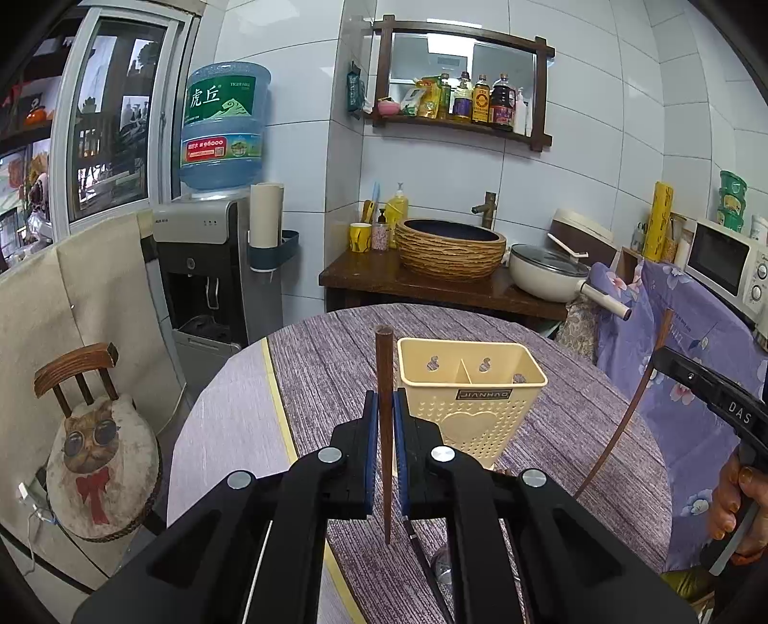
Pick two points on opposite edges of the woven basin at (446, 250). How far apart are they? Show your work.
Actual size ≈ 34.1 cm
Opposite edges: (396, 241), (501, 260)
Apparent size = √((501 - 396)² + (260 - 241)²) = 107 px
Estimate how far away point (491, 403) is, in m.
0.252
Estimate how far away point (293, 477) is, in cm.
6.4
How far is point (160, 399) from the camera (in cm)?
77.6
